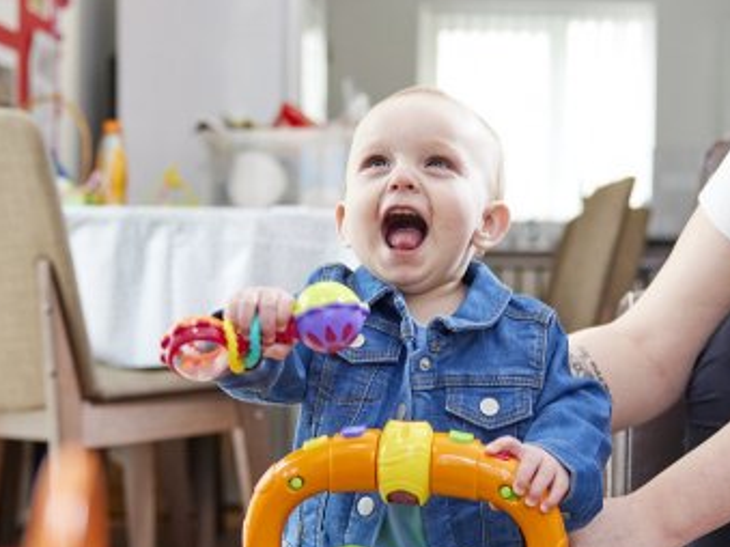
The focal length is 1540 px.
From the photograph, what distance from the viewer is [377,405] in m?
1.06

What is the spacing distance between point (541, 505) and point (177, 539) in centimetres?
240

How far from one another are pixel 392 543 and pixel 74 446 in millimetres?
1380

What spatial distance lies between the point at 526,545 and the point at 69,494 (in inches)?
56.4

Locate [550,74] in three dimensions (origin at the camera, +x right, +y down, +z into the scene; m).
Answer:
(0.94, -1.01, 7.85)

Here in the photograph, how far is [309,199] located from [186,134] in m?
1.52

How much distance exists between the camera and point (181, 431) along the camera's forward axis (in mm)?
2470

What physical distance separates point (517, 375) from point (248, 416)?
1.53 meters

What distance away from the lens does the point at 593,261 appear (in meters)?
3.21

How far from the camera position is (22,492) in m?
3.06

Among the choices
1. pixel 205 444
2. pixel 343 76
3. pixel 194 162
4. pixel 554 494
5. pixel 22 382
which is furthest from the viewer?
pixel 343 76

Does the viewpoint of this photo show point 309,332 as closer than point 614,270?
Yes

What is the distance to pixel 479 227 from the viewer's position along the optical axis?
1.10 m

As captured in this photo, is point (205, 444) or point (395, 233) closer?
point (395, 233)

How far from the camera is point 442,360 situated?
105cm

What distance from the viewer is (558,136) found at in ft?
25.7

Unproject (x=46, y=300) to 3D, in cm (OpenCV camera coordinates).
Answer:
(-46, 4, 227)

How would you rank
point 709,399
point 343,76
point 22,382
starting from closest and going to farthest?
point 709,399 < point 22,382 < point 343,76

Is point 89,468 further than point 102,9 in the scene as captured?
No

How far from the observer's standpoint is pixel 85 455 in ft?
7.73

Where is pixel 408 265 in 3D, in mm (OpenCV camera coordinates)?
(30, -5, 1069)

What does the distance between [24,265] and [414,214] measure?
1.34m

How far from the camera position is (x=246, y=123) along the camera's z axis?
11.6ft
